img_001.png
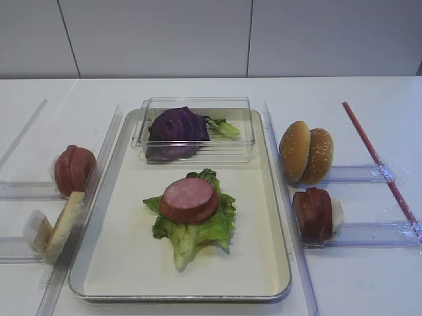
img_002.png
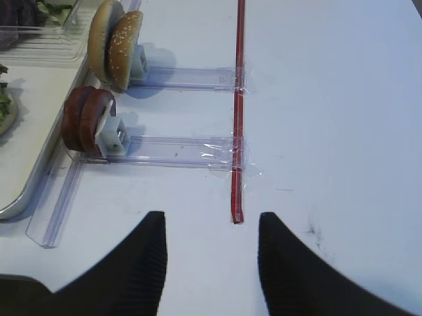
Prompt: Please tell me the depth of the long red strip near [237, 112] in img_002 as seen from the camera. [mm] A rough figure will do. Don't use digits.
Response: Three hundred seventy-eight millimetres

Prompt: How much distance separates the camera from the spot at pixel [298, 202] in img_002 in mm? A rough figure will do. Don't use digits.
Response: Three hundred ten millimetres

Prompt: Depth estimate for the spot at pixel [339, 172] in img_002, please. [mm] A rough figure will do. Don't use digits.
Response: Three hundred twenty-nine millimetres

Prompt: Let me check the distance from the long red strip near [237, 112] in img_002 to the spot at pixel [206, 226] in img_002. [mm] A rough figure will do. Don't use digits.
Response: One hundred forty-four millimetres

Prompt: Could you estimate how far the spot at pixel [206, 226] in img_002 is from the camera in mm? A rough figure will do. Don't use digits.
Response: Two hundred ninety-seven millimetres

